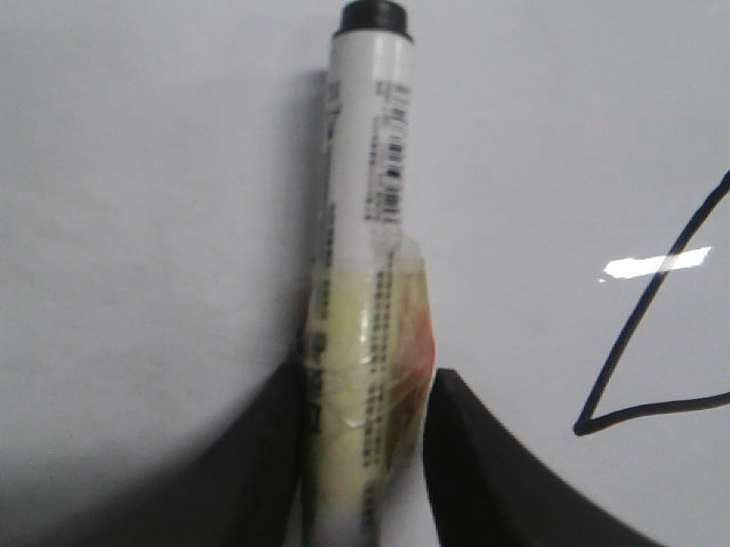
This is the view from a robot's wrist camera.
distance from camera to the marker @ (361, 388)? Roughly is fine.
10 centimeters
